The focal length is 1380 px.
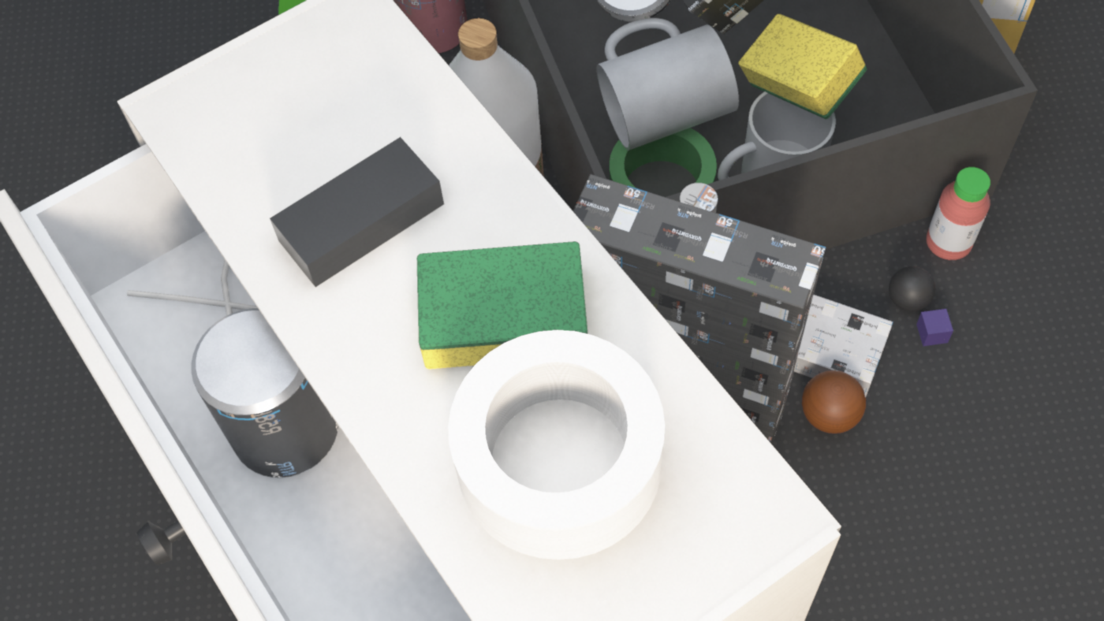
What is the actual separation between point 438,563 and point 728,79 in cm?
69.3

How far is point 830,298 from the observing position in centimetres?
132.7

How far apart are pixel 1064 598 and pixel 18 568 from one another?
35.93 inches

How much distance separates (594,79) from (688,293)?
489 millimetres

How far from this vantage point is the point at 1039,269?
4.375ft

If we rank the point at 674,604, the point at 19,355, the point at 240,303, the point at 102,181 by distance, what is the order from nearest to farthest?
the point at 674,604, the point at 102,181, the point at 240,303, the point at 19,355

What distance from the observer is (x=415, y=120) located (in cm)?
89.2

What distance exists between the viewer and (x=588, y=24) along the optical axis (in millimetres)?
1499

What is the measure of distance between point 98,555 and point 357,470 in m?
0.420

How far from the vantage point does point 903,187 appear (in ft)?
4.261

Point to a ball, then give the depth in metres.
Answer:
[833, 401], 1.215 metres

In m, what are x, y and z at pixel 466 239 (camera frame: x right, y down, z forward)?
(-0.052, -0.043, 0.846)

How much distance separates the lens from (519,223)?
0.851 meters

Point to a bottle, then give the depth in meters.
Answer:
[960, 214], 1.279 meters

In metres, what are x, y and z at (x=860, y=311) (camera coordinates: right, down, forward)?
(0.287, 0.001, 1.284)

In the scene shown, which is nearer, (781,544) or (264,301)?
(781,544)

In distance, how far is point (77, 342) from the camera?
2.732ft

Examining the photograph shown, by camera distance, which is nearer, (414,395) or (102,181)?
(414,395)

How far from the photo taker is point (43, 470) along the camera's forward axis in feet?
4.172
